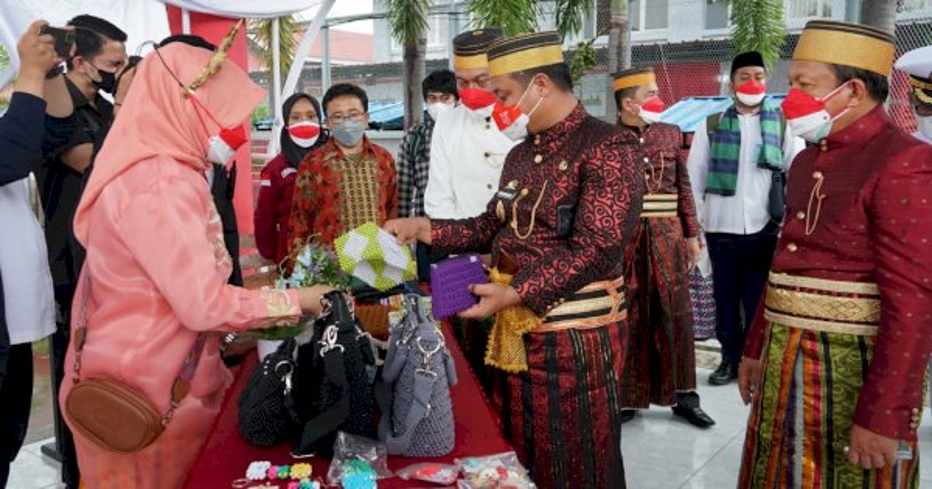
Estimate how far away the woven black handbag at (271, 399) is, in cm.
168.2
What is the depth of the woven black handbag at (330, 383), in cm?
165.3
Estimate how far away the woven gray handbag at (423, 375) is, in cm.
168.0
